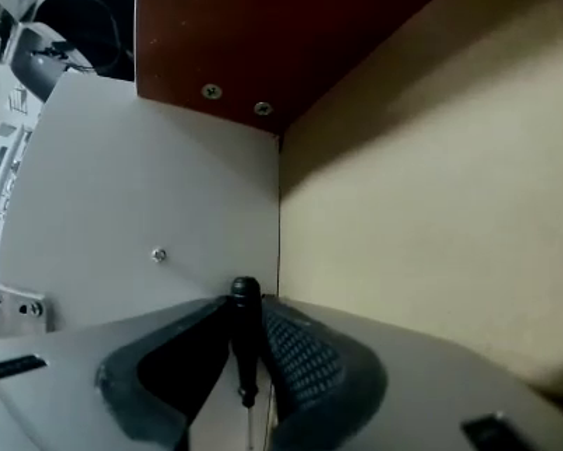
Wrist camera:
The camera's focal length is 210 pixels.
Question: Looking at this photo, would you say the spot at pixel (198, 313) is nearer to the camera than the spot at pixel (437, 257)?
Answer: no

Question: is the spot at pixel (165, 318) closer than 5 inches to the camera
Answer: yes

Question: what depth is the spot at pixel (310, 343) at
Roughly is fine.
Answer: around 3 inches

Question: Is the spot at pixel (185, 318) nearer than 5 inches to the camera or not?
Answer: yes

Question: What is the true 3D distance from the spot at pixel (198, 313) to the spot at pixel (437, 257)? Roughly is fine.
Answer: around 4 inches

